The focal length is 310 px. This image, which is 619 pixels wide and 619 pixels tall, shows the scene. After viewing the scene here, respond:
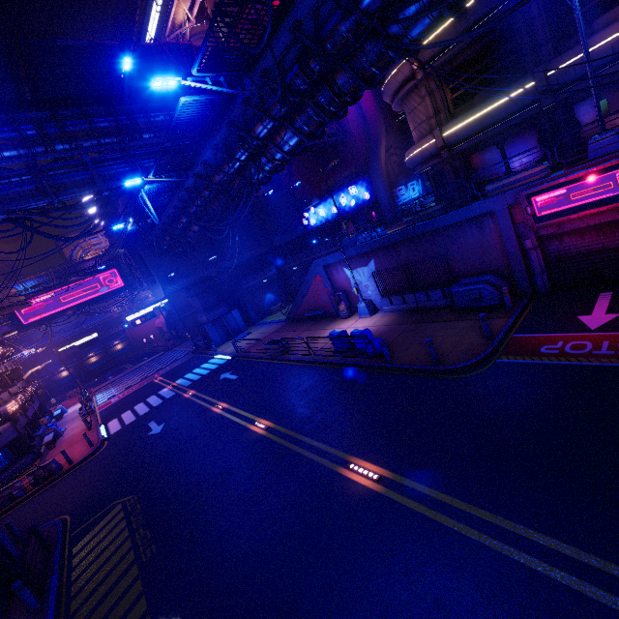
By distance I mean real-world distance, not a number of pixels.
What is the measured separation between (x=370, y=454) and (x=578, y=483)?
4.80 meters

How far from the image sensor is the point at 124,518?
1164 centimetres

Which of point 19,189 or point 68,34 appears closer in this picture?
point 19,189

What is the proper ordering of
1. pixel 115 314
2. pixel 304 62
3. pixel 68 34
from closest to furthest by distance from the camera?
1. pixel 304 62
2. pixel 115 314
3. pixel 68 34

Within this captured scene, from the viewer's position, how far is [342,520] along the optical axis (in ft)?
25.0

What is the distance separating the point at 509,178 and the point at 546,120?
5613 millimetres

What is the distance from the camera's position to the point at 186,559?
8.58 meters

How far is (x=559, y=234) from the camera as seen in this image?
1298 cm

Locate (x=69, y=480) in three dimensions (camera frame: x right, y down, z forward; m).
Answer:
(-13.49, 9.58, 17.38)

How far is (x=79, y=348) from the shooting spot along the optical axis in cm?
4184

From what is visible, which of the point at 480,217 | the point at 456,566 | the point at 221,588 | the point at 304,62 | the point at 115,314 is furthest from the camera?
the point at 115,314

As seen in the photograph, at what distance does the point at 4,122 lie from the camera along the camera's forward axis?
1655cm

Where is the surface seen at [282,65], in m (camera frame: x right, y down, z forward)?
(-0.92, -8.44, 10.70)

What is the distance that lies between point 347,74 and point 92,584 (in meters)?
18.2

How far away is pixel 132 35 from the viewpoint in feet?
152

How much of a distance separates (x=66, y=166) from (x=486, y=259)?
23.9m

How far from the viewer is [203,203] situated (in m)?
20.4

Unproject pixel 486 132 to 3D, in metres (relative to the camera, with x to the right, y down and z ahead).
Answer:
(9.73, -9.68, 16.97)

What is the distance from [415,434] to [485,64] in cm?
1925

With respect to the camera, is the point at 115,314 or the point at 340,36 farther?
the point at 115,314

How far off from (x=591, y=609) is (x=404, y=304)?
49.9 feet

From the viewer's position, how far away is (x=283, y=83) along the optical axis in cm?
1145

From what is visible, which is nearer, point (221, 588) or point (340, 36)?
point (221, 588)
